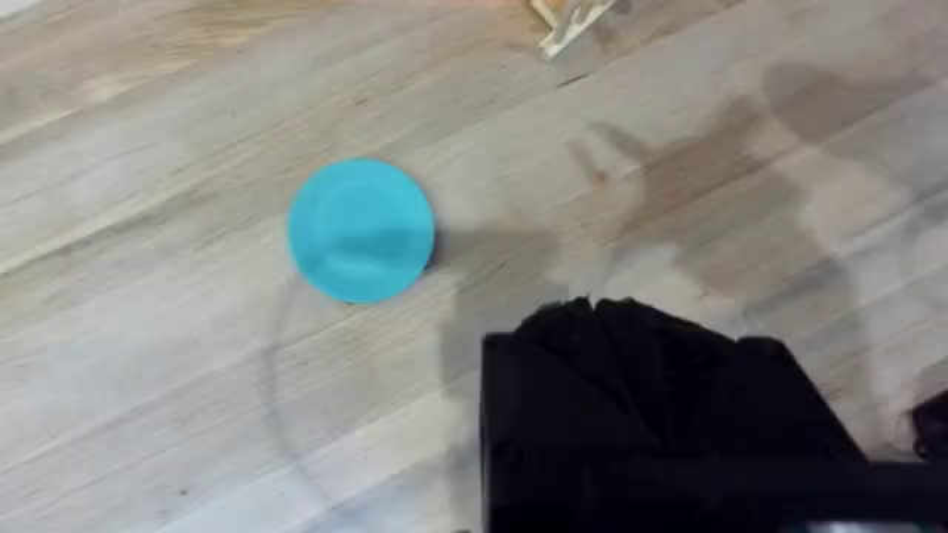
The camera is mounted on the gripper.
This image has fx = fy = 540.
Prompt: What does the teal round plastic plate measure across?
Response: 114 mm.

